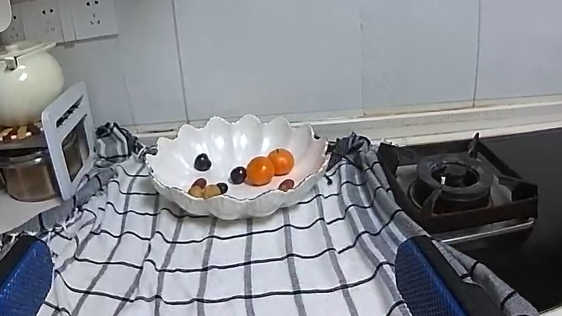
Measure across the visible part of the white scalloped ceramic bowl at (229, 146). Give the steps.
Physical size ≈ 27.2 cm
Edges: (151, 173), (325, 160)
Size in pixels = sqrt((325 - 151)^2 + (173 - 160)^2) = 174 px
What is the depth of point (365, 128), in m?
0.78
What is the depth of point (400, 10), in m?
0.71
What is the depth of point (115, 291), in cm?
46.2
